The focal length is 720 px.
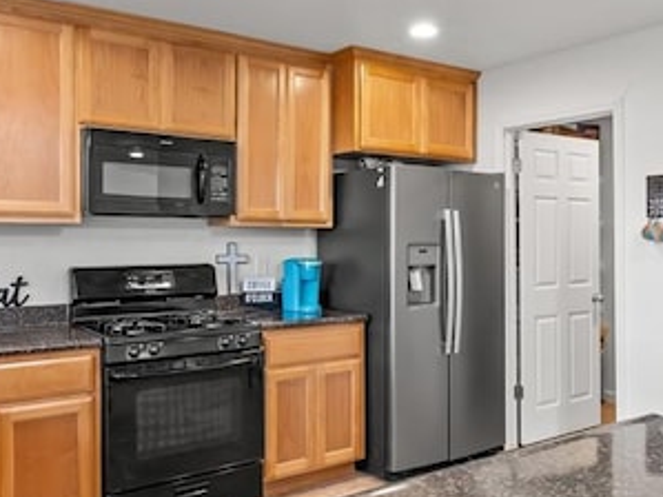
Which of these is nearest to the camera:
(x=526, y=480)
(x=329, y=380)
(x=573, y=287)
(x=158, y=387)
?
(x=526, y=480)

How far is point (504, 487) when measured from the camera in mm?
1162

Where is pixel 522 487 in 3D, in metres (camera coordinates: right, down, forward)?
(0.31, 0.39, 1.16)

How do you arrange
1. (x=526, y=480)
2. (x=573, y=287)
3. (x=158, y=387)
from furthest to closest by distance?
(x=573, y=287) > (x=158, y=387) > (x=526, y=480)

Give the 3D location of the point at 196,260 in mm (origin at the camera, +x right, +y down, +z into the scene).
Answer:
(-730, 67, 4063)

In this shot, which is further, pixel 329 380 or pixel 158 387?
pixel 329 380

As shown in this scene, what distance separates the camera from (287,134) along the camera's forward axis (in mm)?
3998

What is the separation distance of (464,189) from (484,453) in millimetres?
1559

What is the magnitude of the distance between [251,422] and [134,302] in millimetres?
882

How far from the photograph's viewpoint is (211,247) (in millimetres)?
4110

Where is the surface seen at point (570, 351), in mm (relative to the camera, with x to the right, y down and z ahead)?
(1578, 676, 4605)

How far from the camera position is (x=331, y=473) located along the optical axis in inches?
154

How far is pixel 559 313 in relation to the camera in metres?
4.55

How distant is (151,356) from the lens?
3198 millimetres

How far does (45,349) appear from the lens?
300 cm

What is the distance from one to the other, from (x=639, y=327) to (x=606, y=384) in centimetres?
221

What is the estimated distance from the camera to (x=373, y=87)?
4.06m

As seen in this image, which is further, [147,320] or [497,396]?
[497,396]

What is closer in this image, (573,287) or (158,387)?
(158,387)

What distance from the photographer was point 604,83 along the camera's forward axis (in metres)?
3.67

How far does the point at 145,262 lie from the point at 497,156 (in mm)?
2136

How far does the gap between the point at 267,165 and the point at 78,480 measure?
1.79 metres

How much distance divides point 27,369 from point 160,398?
550mm
